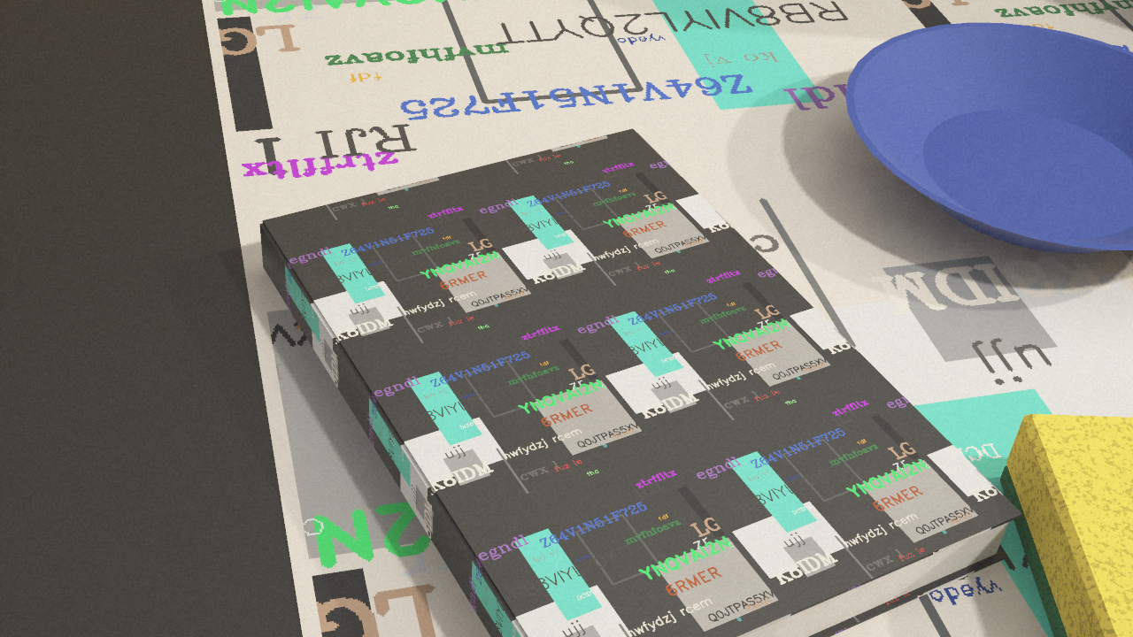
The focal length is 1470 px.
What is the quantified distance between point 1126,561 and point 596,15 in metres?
0.338

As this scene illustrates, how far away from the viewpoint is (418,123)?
1.787 ft

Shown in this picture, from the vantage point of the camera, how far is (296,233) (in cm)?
45.9

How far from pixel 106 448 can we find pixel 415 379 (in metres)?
0.088

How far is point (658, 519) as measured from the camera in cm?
37.8

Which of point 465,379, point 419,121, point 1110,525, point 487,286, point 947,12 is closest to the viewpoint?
point 1110,525

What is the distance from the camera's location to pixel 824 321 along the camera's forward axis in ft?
1.457

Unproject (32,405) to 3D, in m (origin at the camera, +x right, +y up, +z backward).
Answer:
(-0.153, -0.025, -0.419)

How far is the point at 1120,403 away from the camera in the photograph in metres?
0.453

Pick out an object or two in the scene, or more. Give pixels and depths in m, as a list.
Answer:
- plate (1006, 130): 0.563 m

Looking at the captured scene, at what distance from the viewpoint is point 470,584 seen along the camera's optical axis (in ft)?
1.219

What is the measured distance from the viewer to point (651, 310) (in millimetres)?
442

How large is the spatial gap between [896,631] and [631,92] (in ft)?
0.865

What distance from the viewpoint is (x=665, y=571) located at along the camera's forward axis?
365 millimetres

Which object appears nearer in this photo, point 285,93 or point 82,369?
point 82,369

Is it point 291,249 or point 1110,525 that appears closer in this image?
point 1110,525

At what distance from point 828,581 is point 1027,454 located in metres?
0.077

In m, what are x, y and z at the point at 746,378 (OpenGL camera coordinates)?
(0.052, -0.017, -0.422)
